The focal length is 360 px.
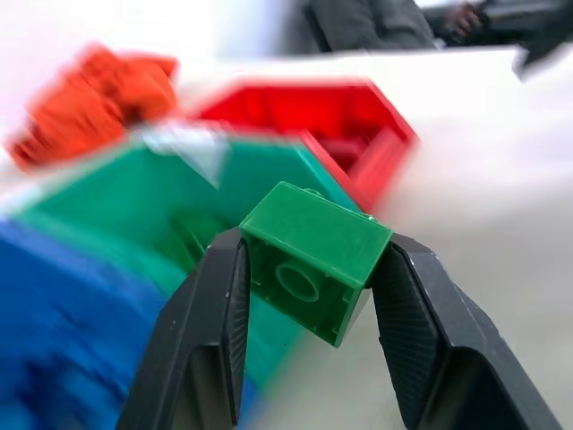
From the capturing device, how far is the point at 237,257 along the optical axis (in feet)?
0.269

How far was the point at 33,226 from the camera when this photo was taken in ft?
0.617

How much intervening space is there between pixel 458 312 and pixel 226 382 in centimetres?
4.4

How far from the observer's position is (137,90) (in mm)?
517

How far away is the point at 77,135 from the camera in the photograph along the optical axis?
0.491 m

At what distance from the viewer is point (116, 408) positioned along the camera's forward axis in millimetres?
163

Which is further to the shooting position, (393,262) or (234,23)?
(234,23)

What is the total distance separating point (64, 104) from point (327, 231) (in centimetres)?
53.8

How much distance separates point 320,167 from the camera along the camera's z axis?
216 mm

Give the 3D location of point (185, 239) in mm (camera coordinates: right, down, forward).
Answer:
(-75, 18, 266)

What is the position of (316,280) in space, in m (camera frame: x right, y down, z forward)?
(0.008, 0.017, 0.093)

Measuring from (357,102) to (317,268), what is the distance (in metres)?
0.263

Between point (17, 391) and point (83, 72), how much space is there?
0.518 meters

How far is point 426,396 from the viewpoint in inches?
2.54

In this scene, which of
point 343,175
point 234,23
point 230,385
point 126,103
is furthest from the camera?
point 234,23

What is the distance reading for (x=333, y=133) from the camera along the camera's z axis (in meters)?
0.341

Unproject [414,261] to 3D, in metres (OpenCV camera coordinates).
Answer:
(0.028, 0.010, 0.077)

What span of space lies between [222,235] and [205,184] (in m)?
0.186

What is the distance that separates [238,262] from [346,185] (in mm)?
154

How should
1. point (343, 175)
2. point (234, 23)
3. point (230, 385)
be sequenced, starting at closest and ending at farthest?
1. point (230, 385)
2. point (343, 175)
3. point (234, 23)

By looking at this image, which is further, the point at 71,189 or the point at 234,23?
the point at 234,23

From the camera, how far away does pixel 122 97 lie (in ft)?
1.640

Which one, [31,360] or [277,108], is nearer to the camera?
[31,360]
